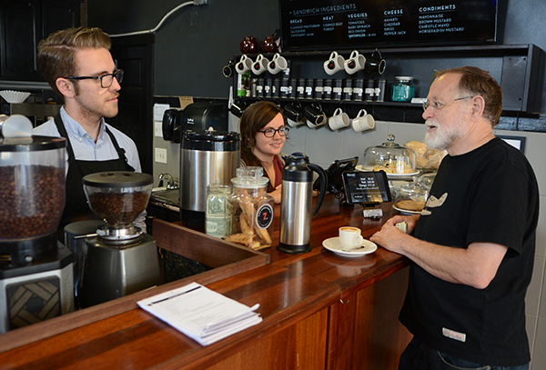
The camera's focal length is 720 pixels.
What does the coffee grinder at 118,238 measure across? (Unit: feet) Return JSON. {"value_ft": 0.6}
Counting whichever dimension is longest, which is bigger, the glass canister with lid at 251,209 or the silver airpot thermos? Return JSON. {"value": "silver airpot thermos"}
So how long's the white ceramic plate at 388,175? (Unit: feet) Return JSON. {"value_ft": 0.9}
